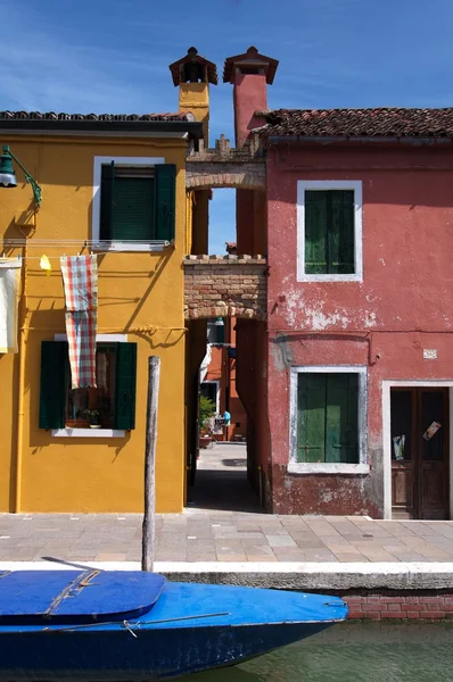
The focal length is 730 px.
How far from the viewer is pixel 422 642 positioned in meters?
8.08

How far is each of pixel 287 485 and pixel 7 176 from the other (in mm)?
6380

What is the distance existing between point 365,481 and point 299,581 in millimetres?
3837

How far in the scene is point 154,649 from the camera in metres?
6.66

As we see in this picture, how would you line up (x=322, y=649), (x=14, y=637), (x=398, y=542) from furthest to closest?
(x=398, y=542) > (x=322, y=649) > (x=14, y=637)

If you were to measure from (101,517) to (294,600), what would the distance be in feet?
16.5

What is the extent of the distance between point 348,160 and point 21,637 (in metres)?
8.93

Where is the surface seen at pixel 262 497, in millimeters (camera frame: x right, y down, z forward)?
(631, 2752, 12812)

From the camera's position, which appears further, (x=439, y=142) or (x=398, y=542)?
(x=439, y=142)

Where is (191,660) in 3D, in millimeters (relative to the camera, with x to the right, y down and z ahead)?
(-325, 2998, 6816)

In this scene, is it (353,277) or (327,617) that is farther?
(353,277)

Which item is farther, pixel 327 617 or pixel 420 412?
pixel 420 412

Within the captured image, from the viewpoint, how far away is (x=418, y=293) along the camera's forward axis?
1216 centimetres

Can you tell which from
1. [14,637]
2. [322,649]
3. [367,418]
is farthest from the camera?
[367,418]

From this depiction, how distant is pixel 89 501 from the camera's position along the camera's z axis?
11.8 metres

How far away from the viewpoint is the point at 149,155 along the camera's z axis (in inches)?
479

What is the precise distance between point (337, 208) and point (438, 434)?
13.8 ft

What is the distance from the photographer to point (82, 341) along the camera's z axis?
460 inches

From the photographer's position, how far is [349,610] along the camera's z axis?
8.38 m

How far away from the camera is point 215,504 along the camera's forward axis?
515 inches

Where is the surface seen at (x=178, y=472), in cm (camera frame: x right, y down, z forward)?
(-79, 214, 1185)

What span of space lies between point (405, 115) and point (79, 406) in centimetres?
772

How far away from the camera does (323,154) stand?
40.0ft
